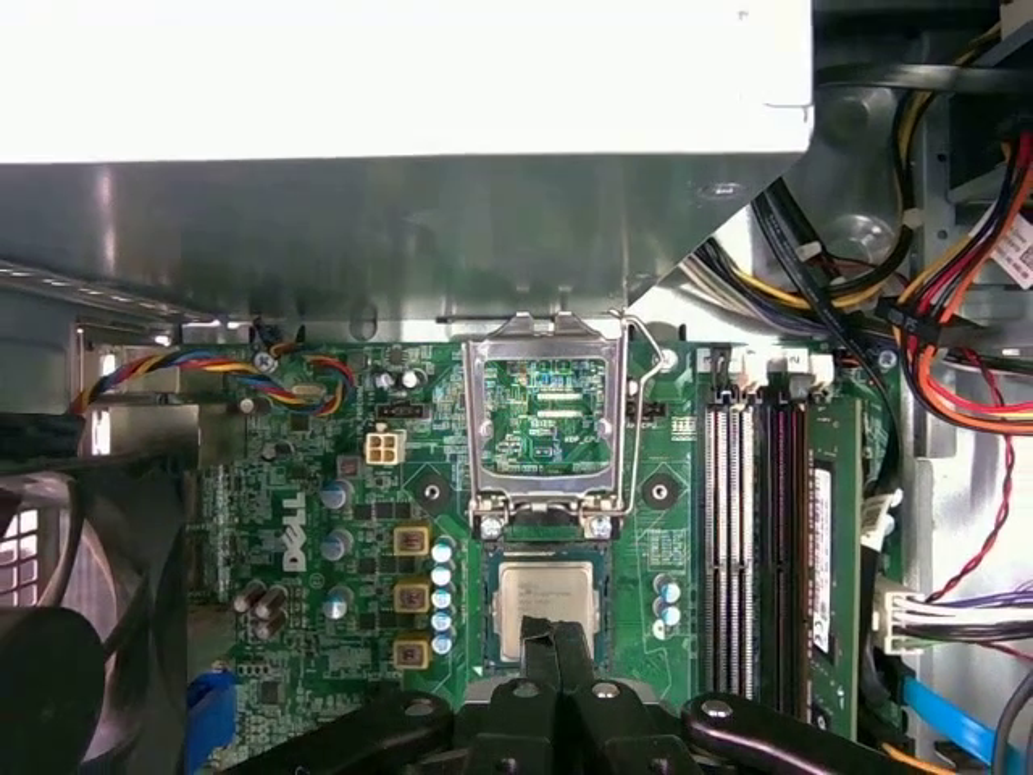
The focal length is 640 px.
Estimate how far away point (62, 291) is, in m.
0.151
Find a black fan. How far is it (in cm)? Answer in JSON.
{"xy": [49, 648], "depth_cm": 11.8}
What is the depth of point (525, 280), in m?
0.148
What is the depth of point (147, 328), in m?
0.206
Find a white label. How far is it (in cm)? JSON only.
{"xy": [822, 557], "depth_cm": 18.9}
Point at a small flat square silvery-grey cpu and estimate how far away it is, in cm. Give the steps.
Pixel: (541, 603)
Edge pixels: (495, 612), (594, 604)
Span in the image = sqrt((594 - 495)^2 + (612 - 604)^2) = 99 px
Real span ≈ 3.2 cm
Depth = focal length * real span / span in the image = 640 * 3.2 / 99 = 20.7 cm
